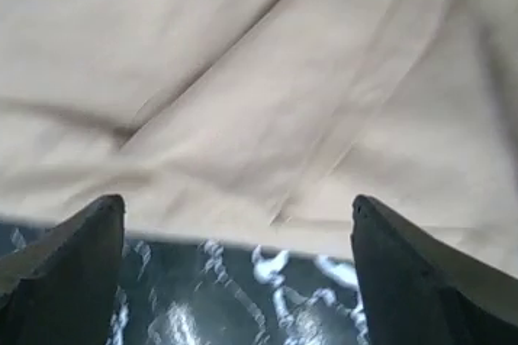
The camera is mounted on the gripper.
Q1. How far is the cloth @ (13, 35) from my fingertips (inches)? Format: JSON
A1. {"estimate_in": 9.0}

